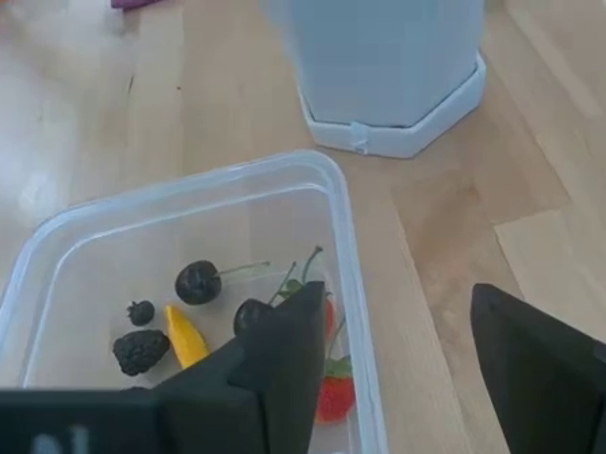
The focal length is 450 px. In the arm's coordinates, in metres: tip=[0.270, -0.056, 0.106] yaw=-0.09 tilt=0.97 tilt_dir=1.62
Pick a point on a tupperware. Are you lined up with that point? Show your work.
Tupperware: pixel (346, 270)
Spot straight below the gripper: (430, 422)
Error right in the image ≈ -0.021 m
Error up in the image ≈ 0.037 m
Image right, in the arm's axes = (cos(yaw), sin(yaw)) = (cos(-0.09), sin(-0.09)) = (0.996, -0.090)
Image up, in the arm's axes = (-sin(yaw), cos(yaw)) = (0.090, 0.996)
Move = error right · image right + error up · image up = -0.021 · (0.996, -0.090) + 0.037 · (0.090, 0.996) = (-0.018, 0.039) m
New position = tip + move = (0.270, -0.056) + (-0.018, 0.039) = (0.252, -0.017) m
Length of the move = √((-0.018)² + 0.039²) = 0.043 m
Lined up (within 0.02 m)? 0.043 ≥ 0.02, so no
